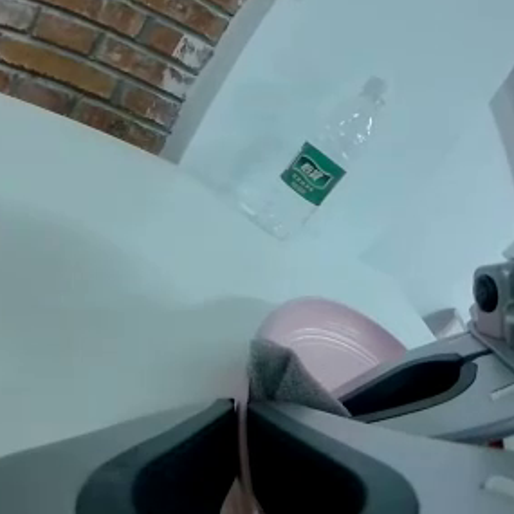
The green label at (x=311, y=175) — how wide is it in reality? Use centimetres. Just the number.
6
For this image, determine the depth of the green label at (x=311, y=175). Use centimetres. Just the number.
30
